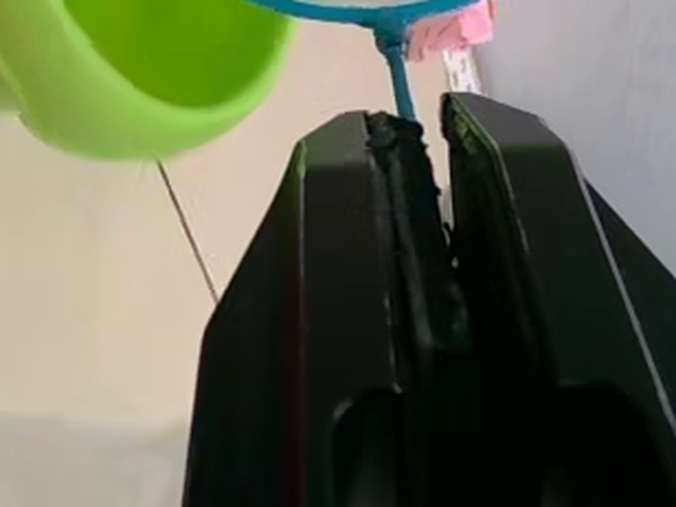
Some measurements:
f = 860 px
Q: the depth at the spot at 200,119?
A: about 202 millimeters
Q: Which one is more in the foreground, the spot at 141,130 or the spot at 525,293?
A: the spot at 525,293
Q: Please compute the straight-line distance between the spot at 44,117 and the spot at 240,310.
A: about 133 millimeters
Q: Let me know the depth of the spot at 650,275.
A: about 65 millimeters
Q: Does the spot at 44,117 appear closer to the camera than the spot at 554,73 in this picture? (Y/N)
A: Y
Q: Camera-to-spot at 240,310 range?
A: about 67 millimeters
